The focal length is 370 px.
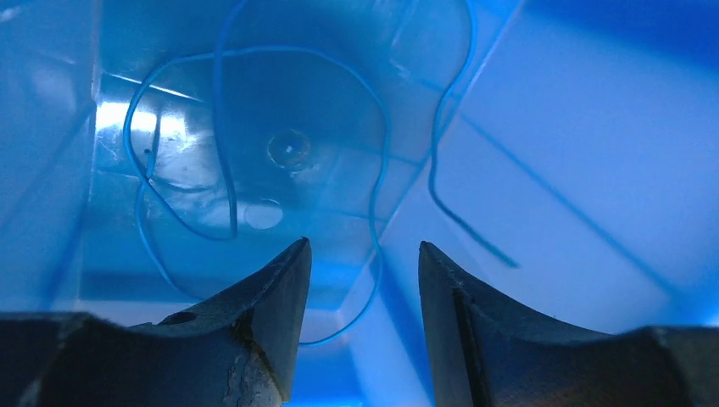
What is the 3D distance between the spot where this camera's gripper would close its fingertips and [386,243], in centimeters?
5.9

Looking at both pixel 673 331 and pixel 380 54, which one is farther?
pixel 380 54

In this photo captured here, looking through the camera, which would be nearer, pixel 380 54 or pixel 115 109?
pixel 115 109

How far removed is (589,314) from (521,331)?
0.062 meters

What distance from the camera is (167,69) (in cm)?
12.3

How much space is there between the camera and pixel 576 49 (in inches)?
4.97

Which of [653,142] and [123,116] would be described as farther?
[123,116]

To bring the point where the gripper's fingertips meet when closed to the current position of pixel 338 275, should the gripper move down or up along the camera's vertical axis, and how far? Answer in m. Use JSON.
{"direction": "down", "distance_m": 0.022}

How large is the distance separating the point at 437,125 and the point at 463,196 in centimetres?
3.8

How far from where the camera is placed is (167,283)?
17.6cm

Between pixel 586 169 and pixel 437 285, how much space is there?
2.53 inches

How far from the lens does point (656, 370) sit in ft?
0.105

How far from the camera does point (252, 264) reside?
0.615 ft

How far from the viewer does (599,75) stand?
0.118 m

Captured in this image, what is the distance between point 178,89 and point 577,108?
0.454ft

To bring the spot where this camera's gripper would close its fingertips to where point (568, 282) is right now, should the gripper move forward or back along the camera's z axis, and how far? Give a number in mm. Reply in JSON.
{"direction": "back", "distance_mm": 29}

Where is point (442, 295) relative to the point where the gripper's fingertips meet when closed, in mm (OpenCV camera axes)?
(22, 7, -49)

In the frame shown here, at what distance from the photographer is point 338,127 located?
0.158 m

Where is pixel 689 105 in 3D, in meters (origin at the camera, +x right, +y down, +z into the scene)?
(0.087, -0.027, 0.097)

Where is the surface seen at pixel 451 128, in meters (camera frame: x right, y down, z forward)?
(0.041, -0.038, 0.176)

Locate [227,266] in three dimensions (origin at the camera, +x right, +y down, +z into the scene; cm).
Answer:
(-6.9, 3.0, 18.2)

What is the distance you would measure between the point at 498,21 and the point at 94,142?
0.165m

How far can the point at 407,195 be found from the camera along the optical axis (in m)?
0.196

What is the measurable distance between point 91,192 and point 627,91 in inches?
7.48

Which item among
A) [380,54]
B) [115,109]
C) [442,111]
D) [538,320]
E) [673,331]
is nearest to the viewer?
[673,331]

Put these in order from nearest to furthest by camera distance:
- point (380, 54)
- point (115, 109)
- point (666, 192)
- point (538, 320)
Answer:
point (538, 320) → point (666, 192) → point (115, 109) → point (380, 54)

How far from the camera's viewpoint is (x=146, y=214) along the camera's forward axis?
0.501ft
